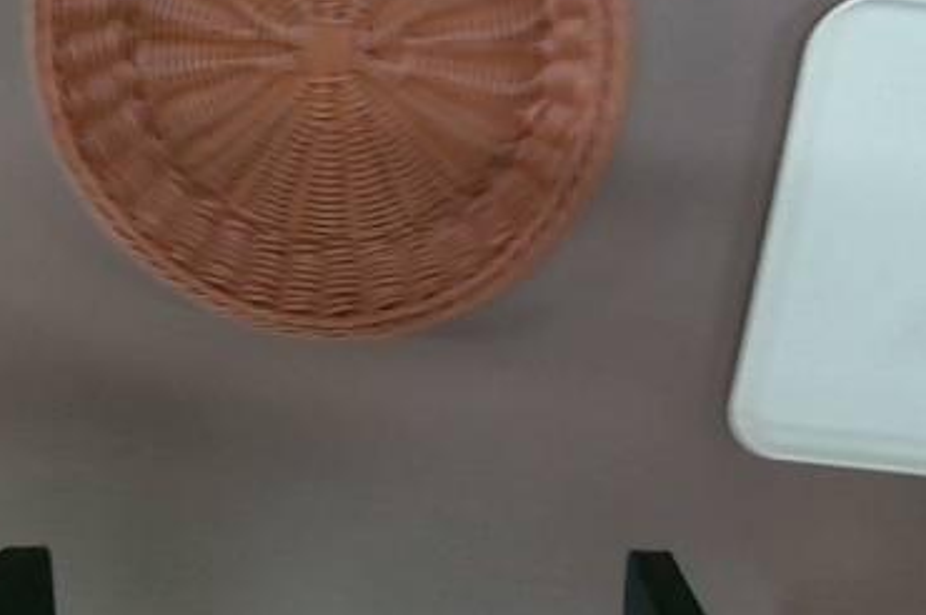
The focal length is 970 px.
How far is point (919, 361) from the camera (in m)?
0.550
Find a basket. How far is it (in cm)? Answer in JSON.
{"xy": [331, 13], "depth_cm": 50.6}
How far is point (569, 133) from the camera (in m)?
0.485
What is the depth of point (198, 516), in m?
0.619
